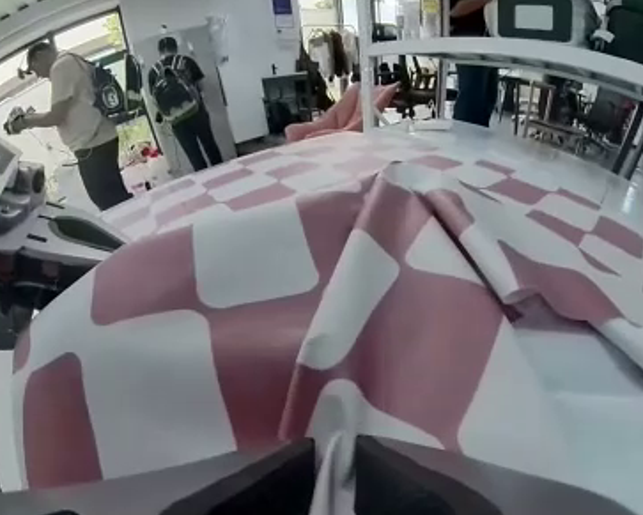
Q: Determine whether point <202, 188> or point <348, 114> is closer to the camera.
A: point <202, 188>
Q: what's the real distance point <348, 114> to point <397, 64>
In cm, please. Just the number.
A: 104
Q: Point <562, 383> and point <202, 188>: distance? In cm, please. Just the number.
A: 48
